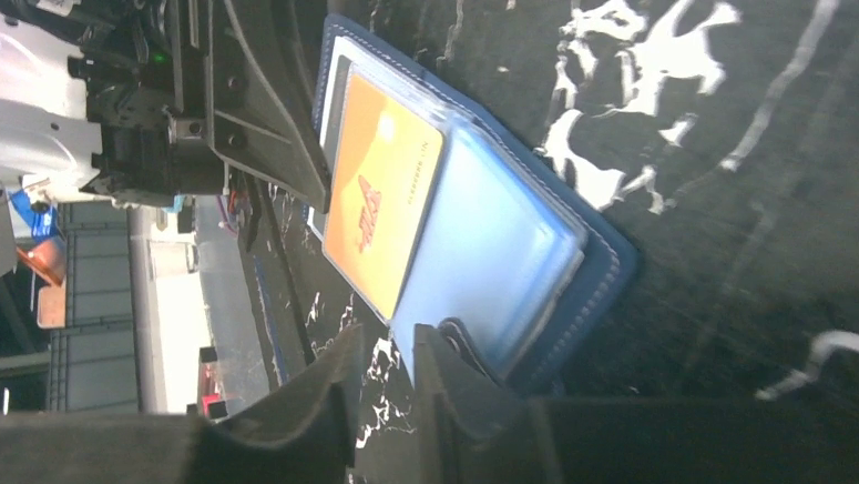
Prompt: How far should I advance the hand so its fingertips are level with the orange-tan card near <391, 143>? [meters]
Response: 0.065 meters

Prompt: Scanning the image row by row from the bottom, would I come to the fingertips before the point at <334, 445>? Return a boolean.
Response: false

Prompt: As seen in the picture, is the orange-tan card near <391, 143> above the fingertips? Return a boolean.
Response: true

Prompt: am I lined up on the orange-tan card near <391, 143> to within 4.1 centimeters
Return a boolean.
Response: true

